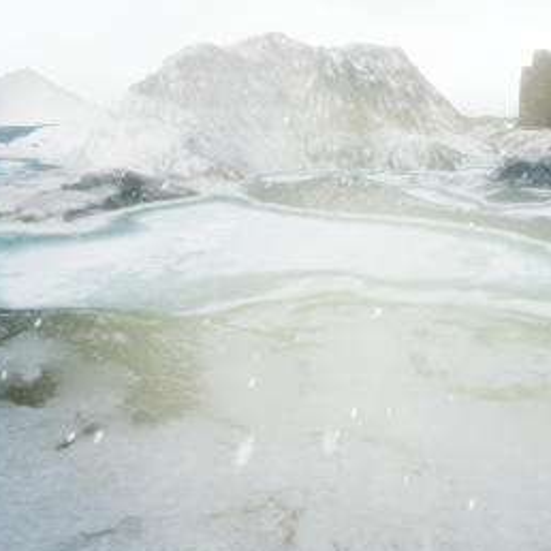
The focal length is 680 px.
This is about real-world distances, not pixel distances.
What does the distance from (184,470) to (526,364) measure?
4.30 metres

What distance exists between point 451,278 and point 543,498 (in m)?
8.14

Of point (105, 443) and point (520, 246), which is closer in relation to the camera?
point (105, 443)

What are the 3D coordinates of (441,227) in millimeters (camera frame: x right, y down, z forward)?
(4503, -1307, 18041)

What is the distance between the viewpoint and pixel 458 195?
22.5 metres

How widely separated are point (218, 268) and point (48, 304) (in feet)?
11.4

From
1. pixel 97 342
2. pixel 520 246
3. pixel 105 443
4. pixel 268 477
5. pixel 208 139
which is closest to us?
pixel 268 477

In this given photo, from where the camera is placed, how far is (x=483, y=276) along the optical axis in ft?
46.7

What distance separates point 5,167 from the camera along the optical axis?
29883mm

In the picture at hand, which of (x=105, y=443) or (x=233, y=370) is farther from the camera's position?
(x=233, y=370)

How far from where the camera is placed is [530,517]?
6.06 m

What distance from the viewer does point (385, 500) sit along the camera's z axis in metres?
6.39

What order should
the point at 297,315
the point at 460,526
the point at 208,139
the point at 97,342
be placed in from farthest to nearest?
the point at 208,139, the point at 297,315, the point at 97,342, the point at 460,526

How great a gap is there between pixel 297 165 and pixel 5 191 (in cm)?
1169

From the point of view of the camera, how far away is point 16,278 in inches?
608

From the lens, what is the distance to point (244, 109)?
30472mm

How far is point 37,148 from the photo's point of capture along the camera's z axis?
113ft

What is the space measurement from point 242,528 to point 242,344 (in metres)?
4.33

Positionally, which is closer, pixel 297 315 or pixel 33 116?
pixel 297 315

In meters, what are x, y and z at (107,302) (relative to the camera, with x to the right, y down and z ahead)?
(-2.90, 0.37, 13.64)

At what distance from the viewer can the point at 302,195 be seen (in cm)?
2077

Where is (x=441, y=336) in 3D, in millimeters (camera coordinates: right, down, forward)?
(2382, 845, 9679)

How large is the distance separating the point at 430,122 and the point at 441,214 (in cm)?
1693
